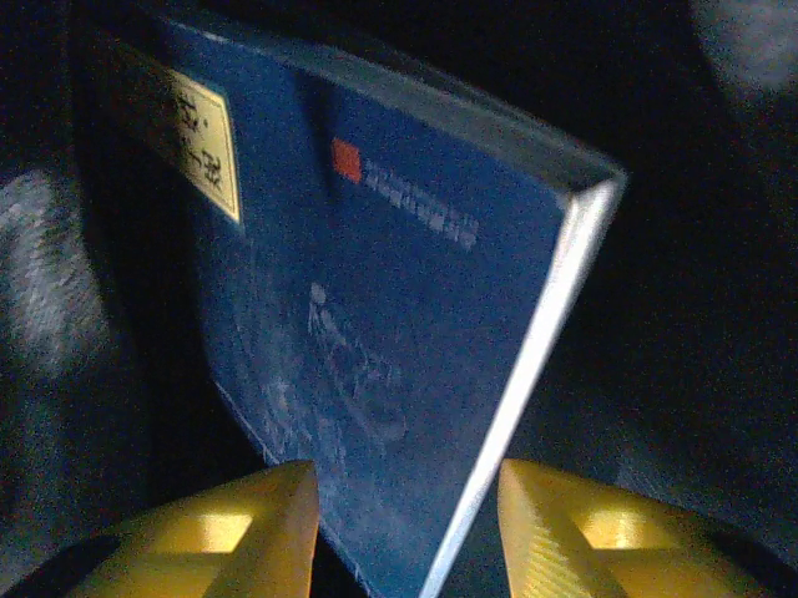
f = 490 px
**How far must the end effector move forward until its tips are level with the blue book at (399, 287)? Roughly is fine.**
about 12 millimeters

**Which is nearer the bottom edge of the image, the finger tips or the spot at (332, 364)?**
the finger tips

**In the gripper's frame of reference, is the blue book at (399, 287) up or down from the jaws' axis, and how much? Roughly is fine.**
36 millimeters up

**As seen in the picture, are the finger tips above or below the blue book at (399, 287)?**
below

